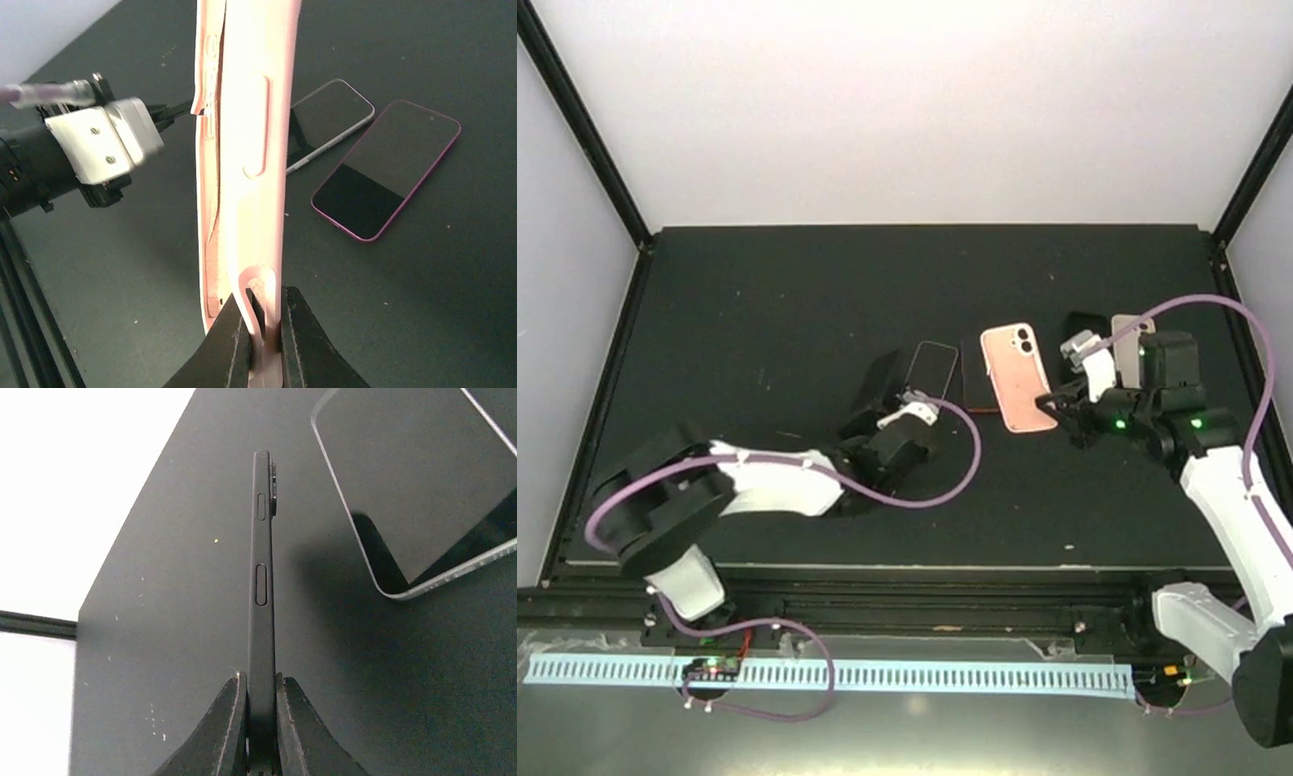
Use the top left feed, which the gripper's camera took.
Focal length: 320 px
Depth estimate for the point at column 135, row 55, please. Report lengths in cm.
52.7 centimetres.
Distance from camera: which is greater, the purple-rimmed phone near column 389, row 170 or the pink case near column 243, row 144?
The purple-rimmed phone.
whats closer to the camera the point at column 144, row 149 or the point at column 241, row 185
The point at column 241, row 185.
